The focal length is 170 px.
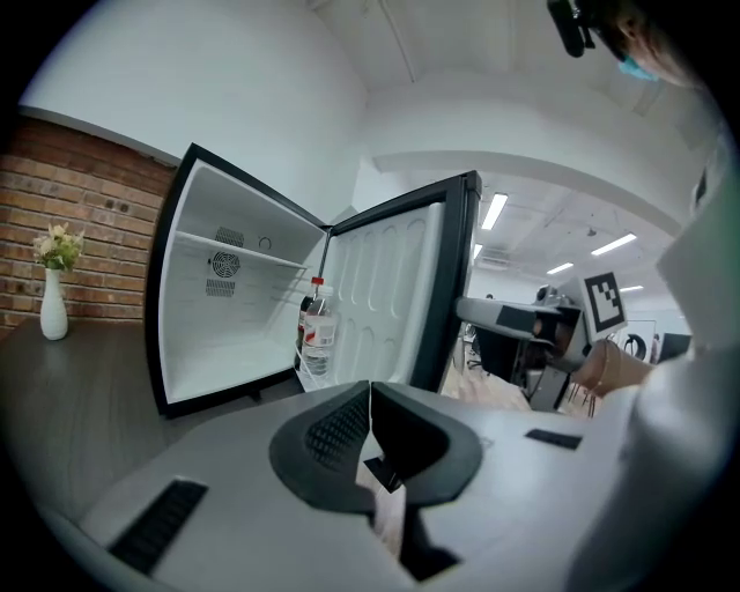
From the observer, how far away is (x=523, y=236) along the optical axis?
10.837 ft

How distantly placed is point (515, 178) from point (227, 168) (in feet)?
10.971

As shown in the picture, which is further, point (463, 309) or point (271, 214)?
point (271, 214)

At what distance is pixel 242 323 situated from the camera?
507mm

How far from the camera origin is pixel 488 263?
4608mm

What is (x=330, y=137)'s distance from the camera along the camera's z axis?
40.59 inches

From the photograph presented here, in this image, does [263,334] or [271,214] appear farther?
[263,334]

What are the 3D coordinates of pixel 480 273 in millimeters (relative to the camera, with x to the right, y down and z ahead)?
(3338, -676, 4765)

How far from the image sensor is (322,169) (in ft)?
3.501

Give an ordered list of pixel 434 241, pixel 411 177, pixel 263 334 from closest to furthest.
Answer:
pixel 434 241, pixel 263 334, pixel 411 177

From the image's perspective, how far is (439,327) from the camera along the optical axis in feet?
0.598

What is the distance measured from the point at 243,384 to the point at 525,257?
6392 millimetres

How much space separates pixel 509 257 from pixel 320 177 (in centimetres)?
557.9

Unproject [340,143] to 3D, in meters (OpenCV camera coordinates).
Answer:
(-0.240, -1.232, 1.142)

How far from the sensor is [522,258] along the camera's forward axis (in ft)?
13.844

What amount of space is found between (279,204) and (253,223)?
0.543 feet

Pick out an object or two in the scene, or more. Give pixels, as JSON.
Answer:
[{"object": "open door", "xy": [393, 302]}]

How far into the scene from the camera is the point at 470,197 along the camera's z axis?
6.86 inches
